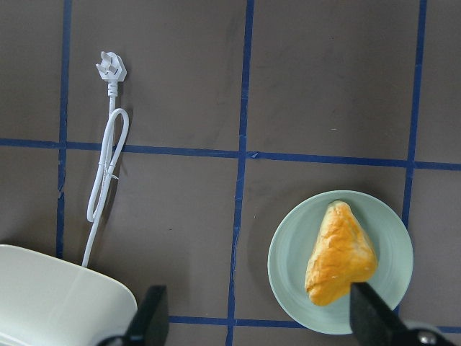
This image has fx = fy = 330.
Distance, please: fingertips to the plate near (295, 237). In metres, please.
Around 0.311 meters
